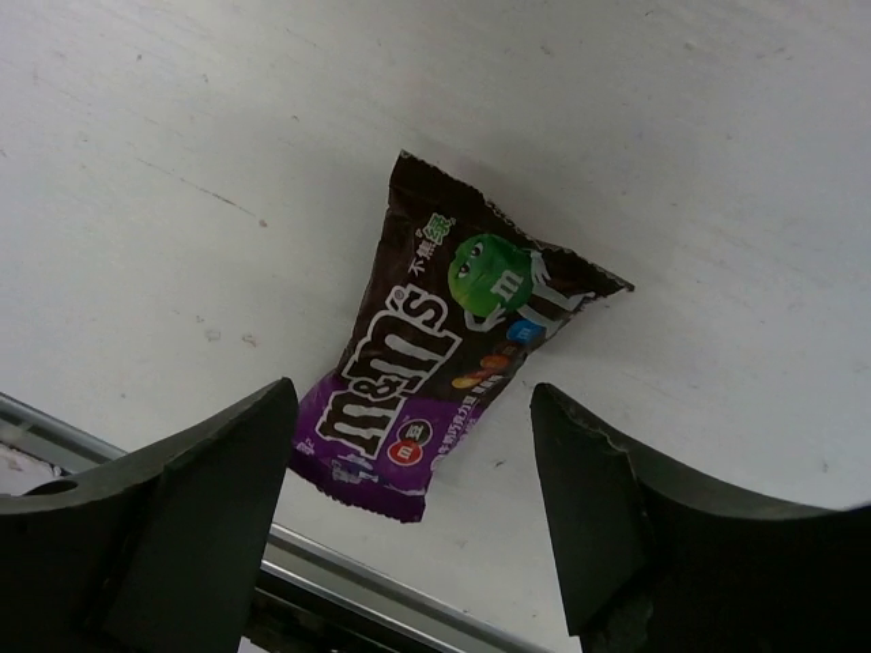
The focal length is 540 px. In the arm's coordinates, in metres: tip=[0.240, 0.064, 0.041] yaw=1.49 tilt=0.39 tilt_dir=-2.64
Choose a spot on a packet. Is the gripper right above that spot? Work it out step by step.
Packet: at (467, 295)
Going straight down, the gripper lands at: (418, 382)
Offset right in the picture ~ 0.014 m
Offset up in the picture ~ 0.030 m
Picture right, in the arm's axes = (cos(yaw), sin(yaw)) = (cos(1.49), sin(1.49)) = (0.081, 0.997)
Picture up, in the arm's axes = (-sin(yaw), cos(yaw)) = (-0.997, 0.081)
Move = offset right * picture right + offset up * picture up = 0.014 * (0.081, 0.997) + 0.030 * (-0.997, 0.081) = (-0.029, 0.016) m
Target = tip + move = (0.240, 0.064) + (-0.029, 0.016) = (0.211, 0.080) m
Distance to move = sqrt((-0.029)**2 + 0.016**2) = 0.033 m
Lined up (within 0.02 m)? 0.033 >= 0.02, so no
